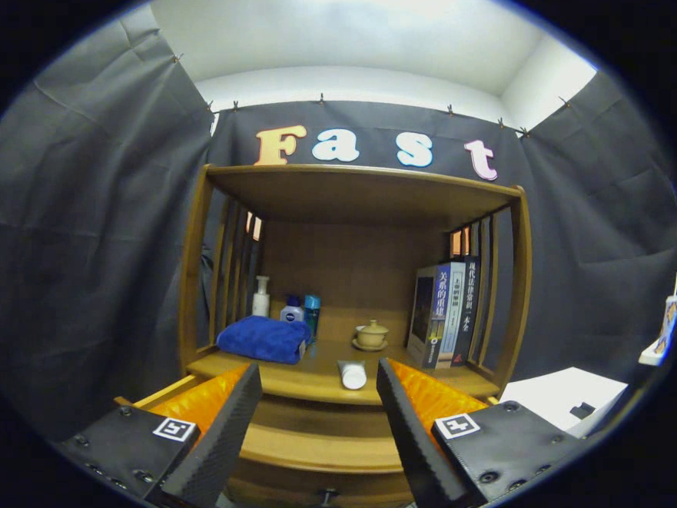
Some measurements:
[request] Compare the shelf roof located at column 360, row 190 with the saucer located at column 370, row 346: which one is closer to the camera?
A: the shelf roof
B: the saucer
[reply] A: the shelf roof
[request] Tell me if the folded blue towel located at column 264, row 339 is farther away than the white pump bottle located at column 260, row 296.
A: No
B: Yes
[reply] A: No
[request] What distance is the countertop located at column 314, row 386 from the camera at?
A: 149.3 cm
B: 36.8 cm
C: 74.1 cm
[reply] B: 36.8 cm
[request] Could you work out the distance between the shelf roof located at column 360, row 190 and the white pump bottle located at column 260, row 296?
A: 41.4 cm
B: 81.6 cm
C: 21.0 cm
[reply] A: 41.4 cm
